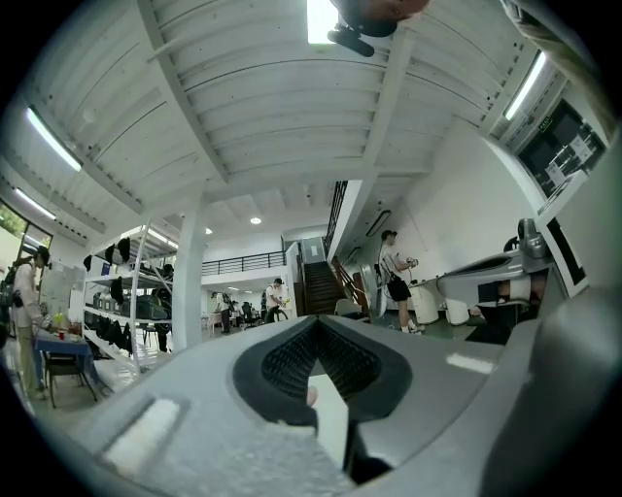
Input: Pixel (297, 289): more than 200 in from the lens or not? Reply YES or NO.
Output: NO
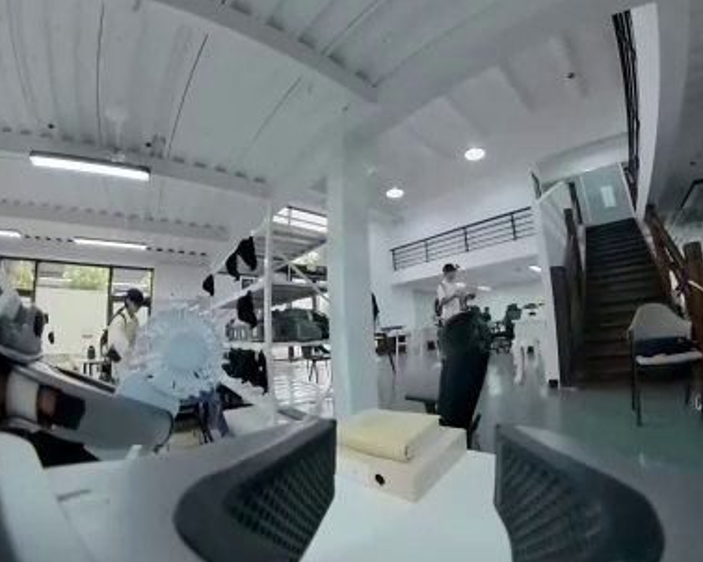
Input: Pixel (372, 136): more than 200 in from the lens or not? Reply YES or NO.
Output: NO
